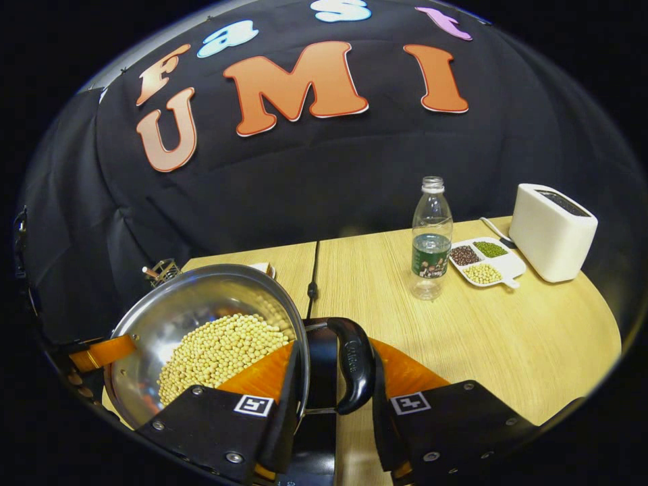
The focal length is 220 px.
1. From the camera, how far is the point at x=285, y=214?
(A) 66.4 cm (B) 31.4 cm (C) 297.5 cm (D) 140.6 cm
A
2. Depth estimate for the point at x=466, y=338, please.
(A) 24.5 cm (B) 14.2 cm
A
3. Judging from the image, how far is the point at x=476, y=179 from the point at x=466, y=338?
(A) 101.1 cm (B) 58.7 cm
B
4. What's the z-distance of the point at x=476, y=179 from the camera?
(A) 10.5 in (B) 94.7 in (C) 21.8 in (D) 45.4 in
C
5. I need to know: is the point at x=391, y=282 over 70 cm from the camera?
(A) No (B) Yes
A
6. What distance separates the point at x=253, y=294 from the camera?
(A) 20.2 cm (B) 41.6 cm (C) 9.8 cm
A
